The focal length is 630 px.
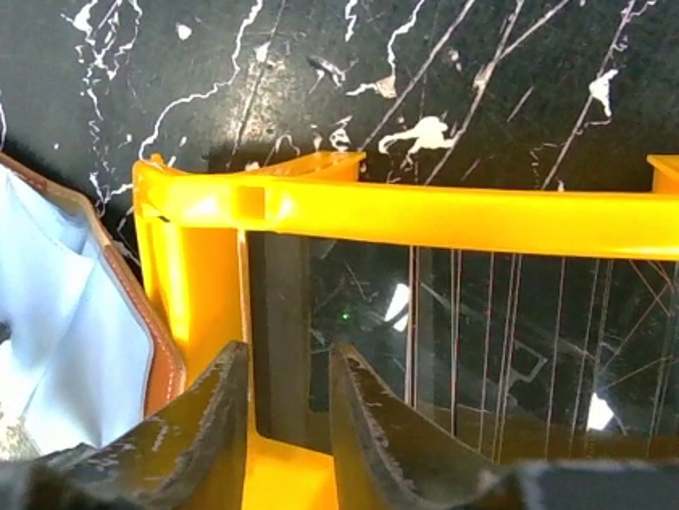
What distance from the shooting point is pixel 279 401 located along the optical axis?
0.211 m

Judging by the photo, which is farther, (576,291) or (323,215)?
(576,291)

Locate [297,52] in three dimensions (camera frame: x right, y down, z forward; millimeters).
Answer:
(-13, -60, 190)

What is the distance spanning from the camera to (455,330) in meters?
0.192

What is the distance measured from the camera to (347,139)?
0.193 metres

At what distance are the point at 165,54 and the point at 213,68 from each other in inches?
0.69

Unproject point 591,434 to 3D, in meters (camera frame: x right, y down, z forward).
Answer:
(0.075, 0.054, 0.190)

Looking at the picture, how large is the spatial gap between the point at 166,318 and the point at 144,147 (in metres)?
0.067

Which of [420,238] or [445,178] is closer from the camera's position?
[420,238]

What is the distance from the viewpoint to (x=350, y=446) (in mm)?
101

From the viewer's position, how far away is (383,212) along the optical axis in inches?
4.44

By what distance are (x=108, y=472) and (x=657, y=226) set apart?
0.293 ft

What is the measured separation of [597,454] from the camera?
19.1 cm

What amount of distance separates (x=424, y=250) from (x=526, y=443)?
0.067 metres

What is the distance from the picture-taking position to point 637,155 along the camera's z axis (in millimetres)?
175

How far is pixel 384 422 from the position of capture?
9.5 cm

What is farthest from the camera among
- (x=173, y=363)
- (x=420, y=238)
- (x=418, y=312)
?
(x=418, y=312)

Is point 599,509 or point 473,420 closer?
point 599,509

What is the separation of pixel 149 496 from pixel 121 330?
0.138 m

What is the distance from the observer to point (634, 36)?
0.168 metres

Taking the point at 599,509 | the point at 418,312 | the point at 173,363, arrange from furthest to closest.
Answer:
the point at 418,312
the point at 173,363
the point at 599,509

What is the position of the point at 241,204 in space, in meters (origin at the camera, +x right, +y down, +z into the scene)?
(-0.019, -0.010, 0.120)

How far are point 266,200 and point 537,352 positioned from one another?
4.26 inches
